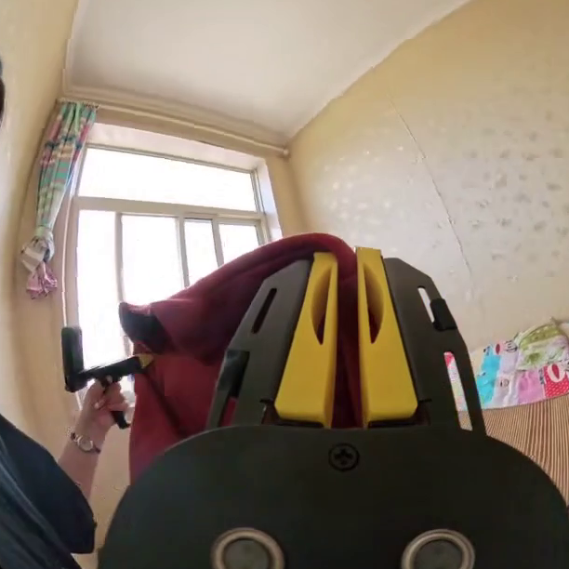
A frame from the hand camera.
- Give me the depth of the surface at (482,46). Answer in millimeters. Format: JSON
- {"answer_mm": 1045}
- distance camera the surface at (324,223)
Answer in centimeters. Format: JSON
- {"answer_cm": 260.1}
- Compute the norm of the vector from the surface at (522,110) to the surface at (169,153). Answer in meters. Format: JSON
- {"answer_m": 3.248}
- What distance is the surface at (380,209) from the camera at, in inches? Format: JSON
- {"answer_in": 81.4}
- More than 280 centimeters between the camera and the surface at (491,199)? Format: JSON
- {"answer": false}
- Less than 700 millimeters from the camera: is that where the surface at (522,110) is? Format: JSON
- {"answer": false}
